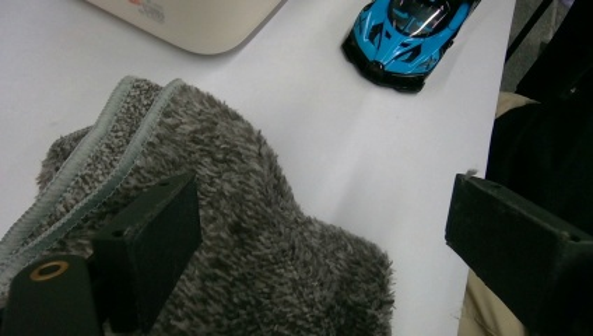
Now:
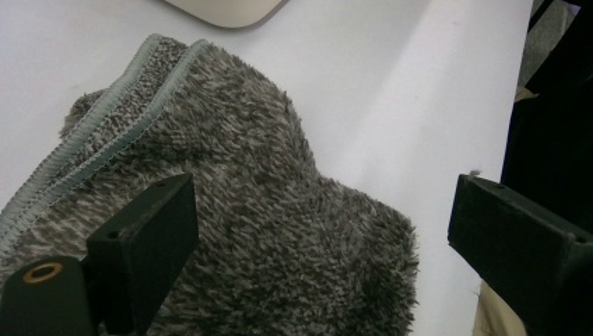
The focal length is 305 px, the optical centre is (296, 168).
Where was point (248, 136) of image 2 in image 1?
[223, 180]
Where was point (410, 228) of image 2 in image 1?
[386, 264]
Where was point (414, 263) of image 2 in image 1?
[390, 301]
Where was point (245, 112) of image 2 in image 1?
[219, 155]
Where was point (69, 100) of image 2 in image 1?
[45, 141]
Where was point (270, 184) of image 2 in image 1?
[243, 234]
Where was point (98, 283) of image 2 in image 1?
on the gripper
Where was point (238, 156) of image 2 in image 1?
[214, 200]
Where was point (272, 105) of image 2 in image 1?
[245, 149]
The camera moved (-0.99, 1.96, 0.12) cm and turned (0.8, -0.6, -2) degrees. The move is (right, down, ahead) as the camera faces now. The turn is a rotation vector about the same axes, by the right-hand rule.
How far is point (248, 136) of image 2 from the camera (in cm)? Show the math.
Same point in image 1: (223, 180)
Lens distortion: small
Without the rotation = (223, 180) rotated by (-0.8, 0.6, 2) degrees = (226, 182)
Shift in y = 182 − 136 = 46 px
Pixels from centre = 182 − 168 = 14 px
Depth = (focal length × move down − pixels from centre × move ahead) / shift = (305 × 1.96 − 14 × 0.12) / 46 = (597.8 − 1.68) / 46 = 596.12 / 46 = 13.0 cm
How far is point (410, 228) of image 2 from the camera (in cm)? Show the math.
Same point in image 1: (386, 264)
Lens distortion: small
Without the rotation = (386, 264) rotated by (-0.8, 0.6, 2) degrees = (386, 272)
Shift in y = 272 − 228 = 44 px
Pixels from centre = 272 − 168 = 104 px
Depth = (focal length × move down − pixels from centre × move ahead) / shift = (305 × 1.96 − 104 × 0.12) / 44 = (597.8 − 12.48) / 44 = 585.32 / 44 = 13.3 cm
